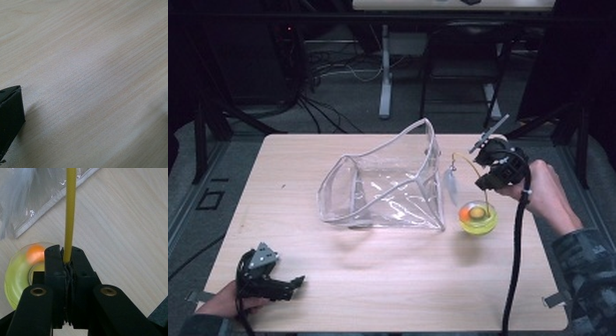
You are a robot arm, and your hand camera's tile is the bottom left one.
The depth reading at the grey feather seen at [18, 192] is 28.7 cm.
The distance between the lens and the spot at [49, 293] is 7.1 cm.
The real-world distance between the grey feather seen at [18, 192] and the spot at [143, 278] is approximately 25.2 cm.
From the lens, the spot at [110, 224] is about 33.7 cm away.
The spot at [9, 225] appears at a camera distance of 28.0 cm.
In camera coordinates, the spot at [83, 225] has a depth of 32.1 cm.
